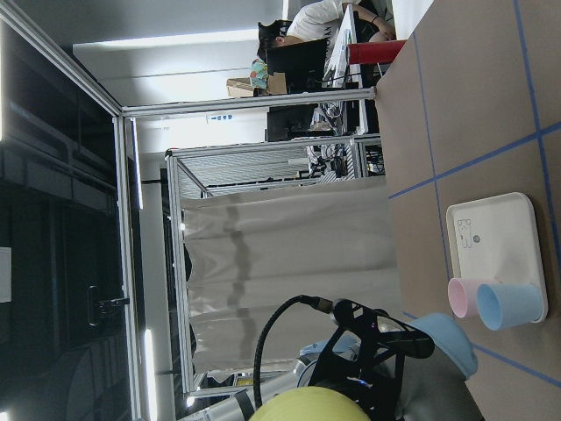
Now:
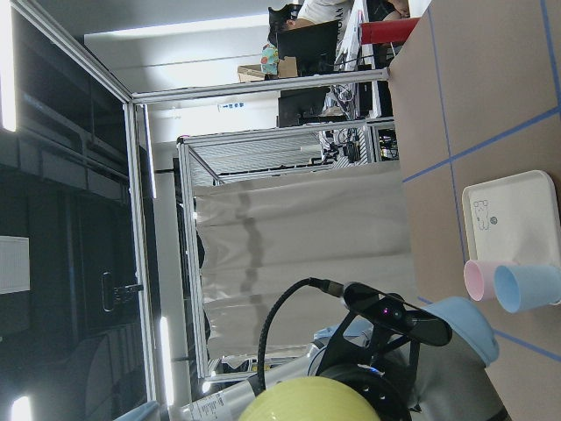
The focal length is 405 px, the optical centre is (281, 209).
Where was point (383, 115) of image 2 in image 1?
[370, 131]
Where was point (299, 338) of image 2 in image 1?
[286, 352]
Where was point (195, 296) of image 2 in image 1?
[182, 310]
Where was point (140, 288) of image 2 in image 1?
[127, 301]
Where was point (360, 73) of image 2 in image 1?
[348, 91]
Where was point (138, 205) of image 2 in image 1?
[126, 217]
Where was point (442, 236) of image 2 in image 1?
[427, 252]
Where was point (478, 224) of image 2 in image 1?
[461, 243]
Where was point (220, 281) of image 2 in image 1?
[207, 294]
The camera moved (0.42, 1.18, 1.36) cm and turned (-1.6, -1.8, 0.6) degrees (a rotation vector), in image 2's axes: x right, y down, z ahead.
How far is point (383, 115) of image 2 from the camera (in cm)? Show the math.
Same point in image 1: (370, 131)
Lens distortion: small
Corrected for the turn = (370, 131) rotated by (1.6, 1.8, -0.6) degrees = (383, 118)
Parallax in y = 118 - 115 = 3 px, too small to triangulate
Depth ~ 200.5 cm
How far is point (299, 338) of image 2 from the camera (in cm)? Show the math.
Same point in image 1: (286, 352)
Lens distortion: small
Corrected for the turn = (286, 352) rotated by (1.6, 1.8, -0.6) degrees = (300, 339)
Parallax in x = 300 - 299 = 1 px, too small to triangulate
Depth ~ 195.8 cm
